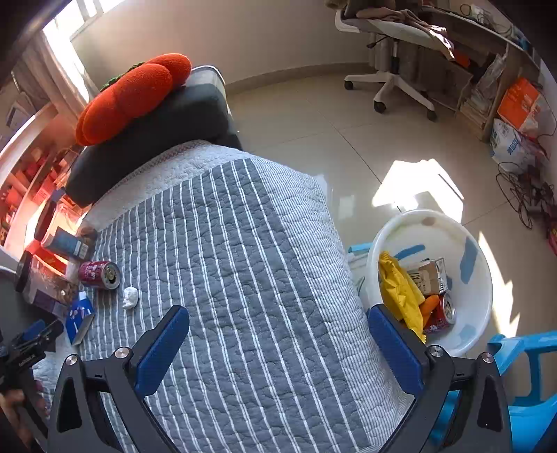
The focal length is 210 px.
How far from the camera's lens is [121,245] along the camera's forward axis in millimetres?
334

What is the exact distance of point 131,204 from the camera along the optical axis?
371 millimetres

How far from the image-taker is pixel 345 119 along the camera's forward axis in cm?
85.3

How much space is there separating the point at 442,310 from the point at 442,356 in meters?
0.236

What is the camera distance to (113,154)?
1.283 feet

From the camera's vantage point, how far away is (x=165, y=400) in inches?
7.94

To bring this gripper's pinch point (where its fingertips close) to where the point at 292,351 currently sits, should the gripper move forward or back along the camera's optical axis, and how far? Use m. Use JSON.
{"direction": "forward", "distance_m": 0.092}

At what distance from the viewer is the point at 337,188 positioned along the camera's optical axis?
0.670 m

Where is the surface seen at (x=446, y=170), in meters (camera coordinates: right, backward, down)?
(0.680, -0.642, -0.300)

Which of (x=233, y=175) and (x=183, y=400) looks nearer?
(x=183, y=400)

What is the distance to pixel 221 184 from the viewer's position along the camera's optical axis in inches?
13.69

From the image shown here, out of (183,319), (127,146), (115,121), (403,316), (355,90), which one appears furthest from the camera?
(355,90)

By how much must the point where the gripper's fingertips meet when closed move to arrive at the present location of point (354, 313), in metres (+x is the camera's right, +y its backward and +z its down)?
(0.086, -0.101, 0.045)

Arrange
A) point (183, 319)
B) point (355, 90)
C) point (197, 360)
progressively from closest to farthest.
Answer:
point (183, 319) < point (197, 360) < point (355, 90)

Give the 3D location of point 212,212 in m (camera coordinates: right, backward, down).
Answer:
(-0.108, -0.330, -0.051)

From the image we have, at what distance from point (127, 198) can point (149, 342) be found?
1.479ft

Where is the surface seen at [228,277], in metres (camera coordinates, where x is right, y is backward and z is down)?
(-0.067, -0.275, 0.045)

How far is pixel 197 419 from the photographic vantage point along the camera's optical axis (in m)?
0.188

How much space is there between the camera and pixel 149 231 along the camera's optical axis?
33.6 cm

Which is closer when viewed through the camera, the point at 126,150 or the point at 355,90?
the point at 126,150

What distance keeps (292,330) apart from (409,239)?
20.6 centimetres

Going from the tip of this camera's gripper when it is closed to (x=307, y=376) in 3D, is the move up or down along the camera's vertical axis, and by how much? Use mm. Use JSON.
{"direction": "down", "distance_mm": 110}

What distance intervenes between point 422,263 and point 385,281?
98 mm

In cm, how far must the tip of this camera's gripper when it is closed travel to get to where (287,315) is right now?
12.3

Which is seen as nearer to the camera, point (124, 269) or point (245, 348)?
point (245, 348)

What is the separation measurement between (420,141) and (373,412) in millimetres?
1004

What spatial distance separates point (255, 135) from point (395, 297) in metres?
0.908
